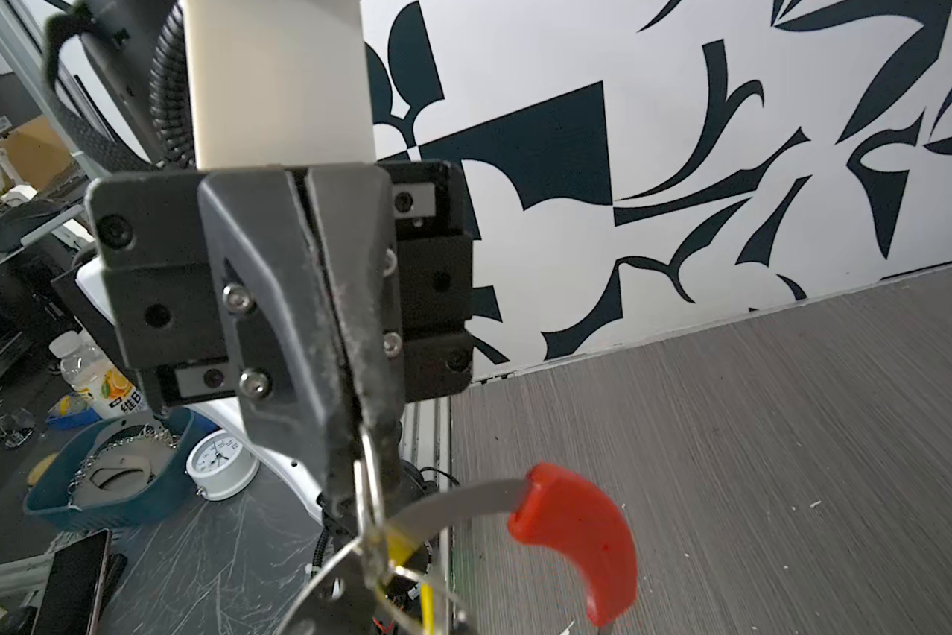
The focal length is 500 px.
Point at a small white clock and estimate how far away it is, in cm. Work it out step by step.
Location: (223, 465)
Opposite edges: (197, 444), (241, 489)
Apparent size = sqrt((241 - 197)^2 + (489 - 444)^2) = 63 px
Actual size ≈ 8.9 cm
Distance from the camera = focal length * actual size / apparent size = 500 * 8.9 / 63 = 70.6 cm
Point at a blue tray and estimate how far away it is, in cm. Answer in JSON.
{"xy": [163, 496], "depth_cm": 66.4}
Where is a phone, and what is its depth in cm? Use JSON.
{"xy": [63, 627], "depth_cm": 57.1}
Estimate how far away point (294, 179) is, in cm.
12.2
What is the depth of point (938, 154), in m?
0.569
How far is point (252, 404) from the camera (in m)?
0.129
